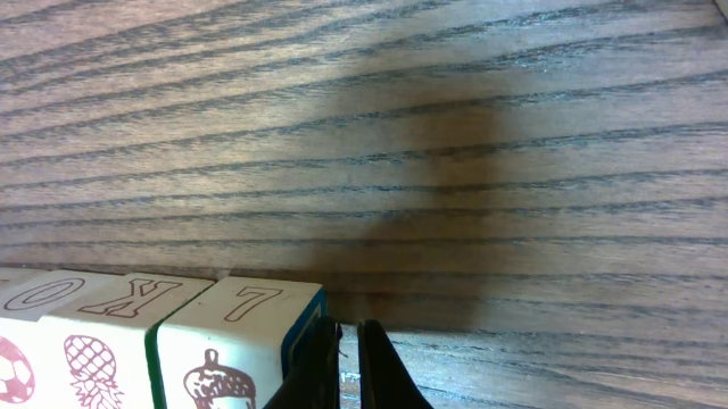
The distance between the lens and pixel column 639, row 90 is 77 mm.
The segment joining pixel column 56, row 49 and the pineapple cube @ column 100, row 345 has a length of 84 mm.
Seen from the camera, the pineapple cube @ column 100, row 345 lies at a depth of 85 mm.
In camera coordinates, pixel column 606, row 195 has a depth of 83 mm.
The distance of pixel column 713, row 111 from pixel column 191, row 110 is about 121 mm.
